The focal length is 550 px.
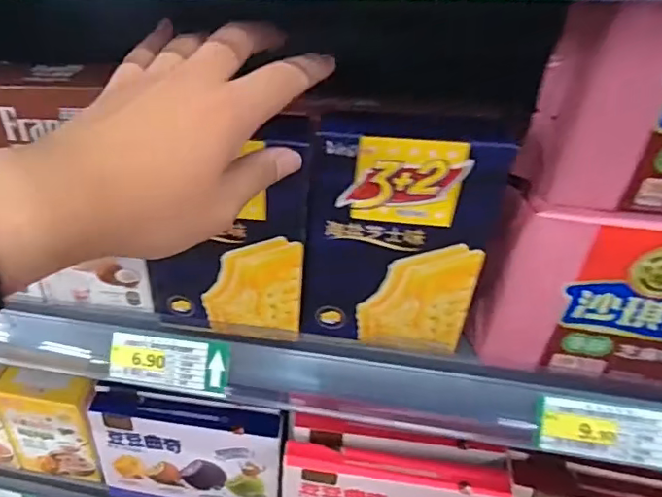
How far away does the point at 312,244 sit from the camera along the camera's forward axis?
0.358 m

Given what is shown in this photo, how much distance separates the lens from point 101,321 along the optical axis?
405 millimetres

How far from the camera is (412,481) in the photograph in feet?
1.530

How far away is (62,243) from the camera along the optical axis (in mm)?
192

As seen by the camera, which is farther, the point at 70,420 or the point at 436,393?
the point at 70,420

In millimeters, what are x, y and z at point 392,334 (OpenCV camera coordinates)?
(40, 60, 394)

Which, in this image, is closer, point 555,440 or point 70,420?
point 555,440

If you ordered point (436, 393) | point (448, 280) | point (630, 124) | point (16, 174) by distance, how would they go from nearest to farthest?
point (16, 174) < point (630, 124) < point (448, 280) < point (436, 393)

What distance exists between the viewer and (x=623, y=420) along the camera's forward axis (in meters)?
0.393

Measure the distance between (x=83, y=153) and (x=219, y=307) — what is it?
0.655 ft

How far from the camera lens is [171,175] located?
0.221 metres

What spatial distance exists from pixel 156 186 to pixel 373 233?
164mm

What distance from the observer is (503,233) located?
1.222 feet

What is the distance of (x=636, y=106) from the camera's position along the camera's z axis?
311 millimetres

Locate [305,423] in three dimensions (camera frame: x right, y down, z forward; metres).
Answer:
(-0.025, 0.160, 0.496)

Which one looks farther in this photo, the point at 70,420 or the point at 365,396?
the point at 70,420

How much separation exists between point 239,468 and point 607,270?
0.348m

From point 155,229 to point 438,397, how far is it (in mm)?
275

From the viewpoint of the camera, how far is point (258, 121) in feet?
0.839

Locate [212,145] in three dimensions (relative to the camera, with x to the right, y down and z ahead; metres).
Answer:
(-0.052, -0.044, 0.232)

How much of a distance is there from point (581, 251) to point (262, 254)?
0.183 m

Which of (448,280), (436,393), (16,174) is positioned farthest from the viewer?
(436,393)

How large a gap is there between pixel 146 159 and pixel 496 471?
410 mm
